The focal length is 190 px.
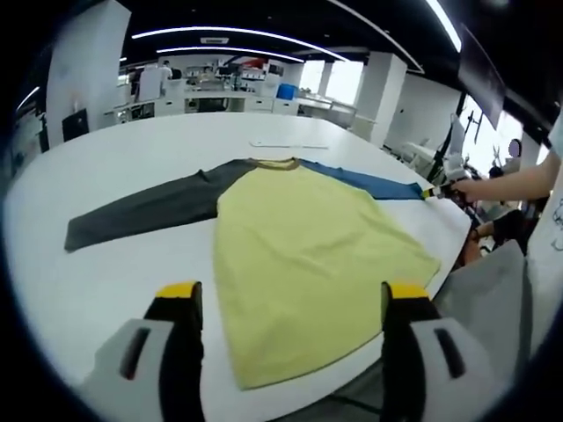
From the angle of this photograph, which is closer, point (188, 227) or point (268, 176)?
point (188, 227)

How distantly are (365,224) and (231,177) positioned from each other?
0.283 meters

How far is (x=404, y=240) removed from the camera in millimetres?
313

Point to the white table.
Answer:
[106, 272]

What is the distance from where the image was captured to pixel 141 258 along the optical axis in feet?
0.590

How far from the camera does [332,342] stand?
15.5 centimetres

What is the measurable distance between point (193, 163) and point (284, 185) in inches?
9.13

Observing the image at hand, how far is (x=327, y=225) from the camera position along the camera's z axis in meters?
0.307

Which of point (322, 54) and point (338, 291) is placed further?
point (322, 54)

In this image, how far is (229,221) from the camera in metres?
0.266

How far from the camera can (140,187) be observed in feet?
0.950

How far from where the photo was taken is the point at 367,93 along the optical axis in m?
3.689

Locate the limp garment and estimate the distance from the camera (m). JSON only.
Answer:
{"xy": [299, 255], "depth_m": 0.246}

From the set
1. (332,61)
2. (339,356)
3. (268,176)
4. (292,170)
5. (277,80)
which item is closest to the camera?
(339,356)

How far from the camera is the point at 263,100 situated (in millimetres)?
2177

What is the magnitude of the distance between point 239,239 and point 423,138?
17.323ft

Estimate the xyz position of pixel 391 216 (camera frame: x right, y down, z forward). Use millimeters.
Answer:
(233, 23, 375)

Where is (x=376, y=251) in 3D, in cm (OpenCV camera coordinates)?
(14.4, 7.4, 27.8)

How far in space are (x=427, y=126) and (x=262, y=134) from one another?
195.50 inches
